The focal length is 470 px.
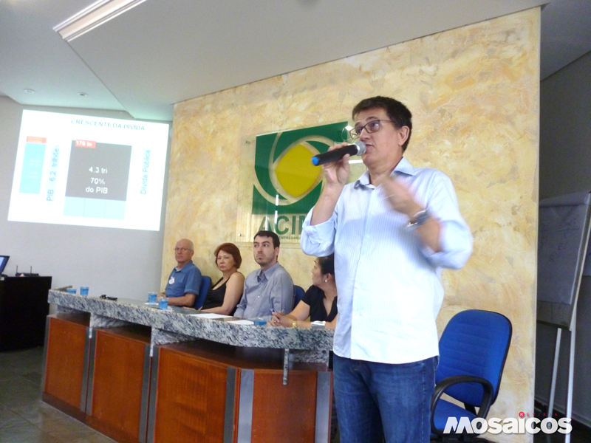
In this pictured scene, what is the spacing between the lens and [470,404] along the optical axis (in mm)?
2176

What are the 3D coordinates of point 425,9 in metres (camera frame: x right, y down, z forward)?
(0.87, -1.42, 3.12)

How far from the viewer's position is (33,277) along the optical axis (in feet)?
17.8

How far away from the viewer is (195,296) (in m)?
4.44

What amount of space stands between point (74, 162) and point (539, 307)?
17.4 feet

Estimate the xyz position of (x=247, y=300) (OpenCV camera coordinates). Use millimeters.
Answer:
(-376, 612, 3633)

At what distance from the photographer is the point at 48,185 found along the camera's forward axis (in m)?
5.77

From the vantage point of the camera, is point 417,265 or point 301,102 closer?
point 417,265

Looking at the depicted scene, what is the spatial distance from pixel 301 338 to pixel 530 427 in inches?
70.9

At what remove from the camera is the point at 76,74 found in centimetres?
483

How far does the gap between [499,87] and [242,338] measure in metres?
2.40

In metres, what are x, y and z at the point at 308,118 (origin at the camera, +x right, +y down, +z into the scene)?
(0.11, -0.91, 4.14)

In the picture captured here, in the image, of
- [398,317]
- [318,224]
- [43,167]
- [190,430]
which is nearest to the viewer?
[398,317]

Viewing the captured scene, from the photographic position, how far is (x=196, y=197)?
5.02 m

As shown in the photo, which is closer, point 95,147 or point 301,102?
point 301,102

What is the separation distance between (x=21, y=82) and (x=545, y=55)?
17.2ft

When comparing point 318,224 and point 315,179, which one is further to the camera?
point 315,179

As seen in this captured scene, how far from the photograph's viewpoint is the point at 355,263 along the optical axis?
125 centimetres

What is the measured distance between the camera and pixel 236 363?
207cm

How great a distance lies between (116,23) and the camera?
11.8ft

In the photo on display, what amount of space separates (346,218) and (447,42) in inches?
103

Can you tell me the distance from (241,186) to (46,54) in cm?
219

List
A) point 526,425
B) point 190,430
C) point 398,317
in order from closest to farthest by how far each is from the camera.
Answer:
point 398,317
point 190,430
point 526,425
